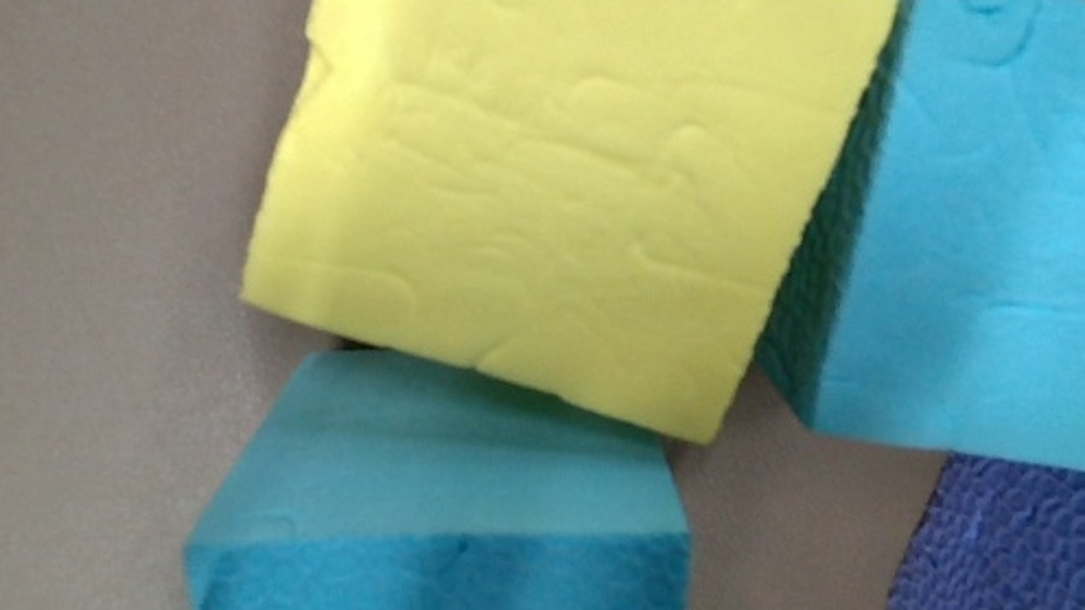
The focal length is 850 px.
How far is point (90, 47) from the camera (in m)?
0.154
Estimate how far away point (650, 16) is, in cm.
9.2
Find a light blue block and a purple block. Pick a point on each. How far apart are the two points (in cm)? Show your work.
Light blue block: pixel (438, 558), depth ≈ 9.7 cm
Purple block: pixel (1055, 593), depth ≈ 14.2 cm
Difference in the image plane ≈ 10.2 cm
Depth difference = 14.2 - 9.7 = 4.5 cm
Total distance = sqrt(difference in the image plane^2 + depth difference^2) = sqrt(10.2^2 + 4.5^2) = 11.1 cm
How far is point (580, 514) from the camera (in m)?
0.101
